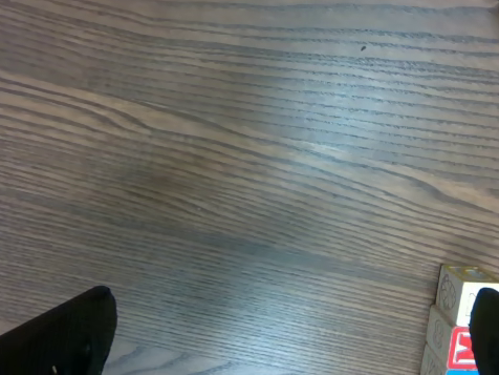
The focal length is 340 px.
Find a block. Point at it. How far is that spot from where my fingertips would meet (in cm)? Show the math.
Where the fingertips would meet: pixel (285, 307), depth ≈ 9.5 cm
Block: pixel (462, 279), depth ≈ 21.6 cm
Forward = object depth − fingertip depth = 21.6 − 9.5 = 12.1 cm
Right of the fingertips ≈ 11.2 cm
Down from the fingertips ≈ 2.6 cm
Straight-line distance = √(forward² + right² + down²) = √(12.1² + 11.2² + 2.6²) = 16.7 cm
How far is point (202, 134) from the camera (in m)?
0.22
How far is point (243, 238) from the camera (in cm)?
22.8
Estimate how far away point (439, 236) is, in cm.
23.8
